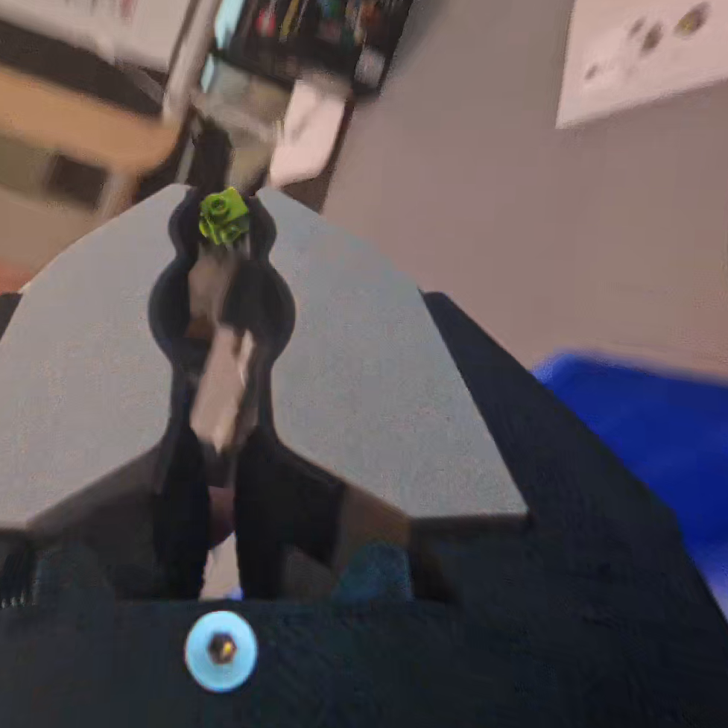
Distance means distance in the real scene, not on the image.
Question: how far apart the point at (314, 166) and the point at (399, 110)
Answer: 133 millimeters

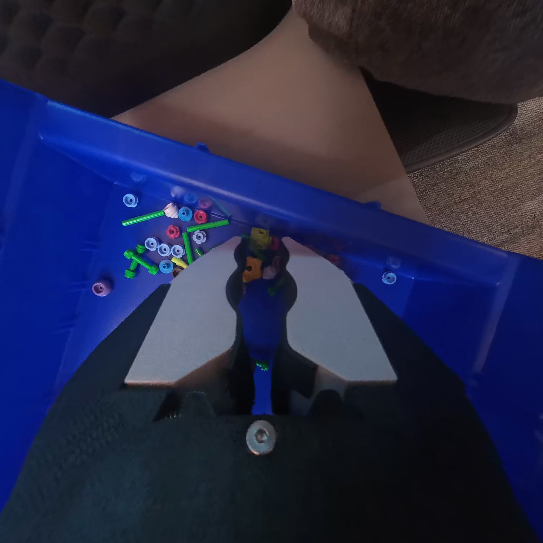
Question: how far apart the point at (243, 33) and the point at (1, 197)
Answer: 135 millimeters

